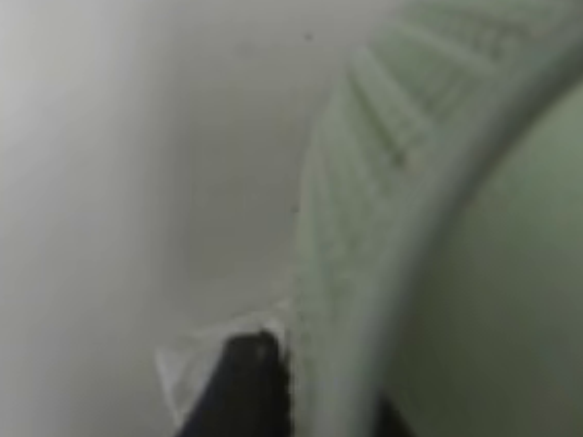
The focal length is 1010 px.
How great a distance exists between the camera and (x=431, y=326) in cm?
16.9

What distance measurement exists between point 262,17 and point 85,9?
3.4 cm

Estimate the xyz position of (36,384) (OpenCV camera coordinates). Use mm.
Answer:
(-51, 33, 205)

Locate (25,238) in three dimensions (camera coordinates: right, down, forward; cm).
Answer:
(-5.2, 0.4, 19.7)

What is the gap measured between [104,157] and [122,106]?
0.035ft

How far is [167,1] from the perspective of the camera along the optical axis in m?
0.191

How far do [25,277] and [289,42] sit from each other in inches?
2.73

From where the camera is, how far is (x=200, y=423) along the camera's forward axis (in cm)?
9.7

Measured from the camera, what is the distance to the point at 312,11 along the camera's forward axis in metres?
0.197

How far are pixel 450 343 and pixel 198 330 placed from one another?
0.193 ft

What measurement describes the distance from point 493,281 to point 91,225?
0.079m

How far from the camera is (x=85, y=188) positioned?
0.197 m

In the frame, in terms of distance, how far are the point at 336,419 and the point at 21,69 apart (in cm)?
11.7

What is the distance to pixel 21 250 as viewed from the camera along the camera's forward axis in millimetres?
198

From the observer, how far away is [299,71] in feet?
0.656

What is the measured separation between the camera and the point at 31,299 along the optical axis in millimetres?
200

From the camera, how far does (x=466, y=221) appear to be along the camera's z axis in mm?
170

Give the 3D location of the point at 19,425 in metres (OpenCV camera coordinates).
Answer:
(-0.055, 0.041, 0.206)
